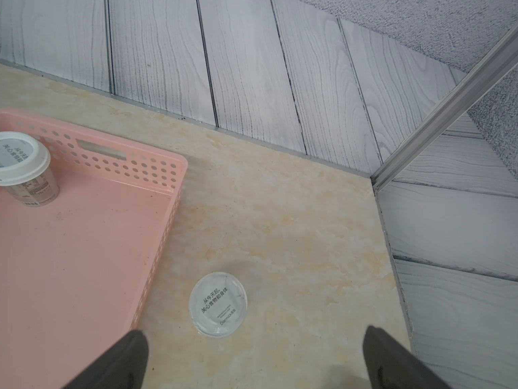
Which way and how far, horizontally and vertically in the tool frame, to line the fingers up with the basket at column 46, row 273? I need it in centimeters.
26.7 cm to the left; 11.4 cm down
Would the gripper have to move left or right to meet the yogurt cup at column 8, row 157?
left
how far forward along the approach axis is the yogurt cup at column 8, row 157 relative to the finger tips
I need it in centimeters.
20.7 cm
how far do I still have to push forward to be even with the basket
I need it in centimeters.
15.2 cm
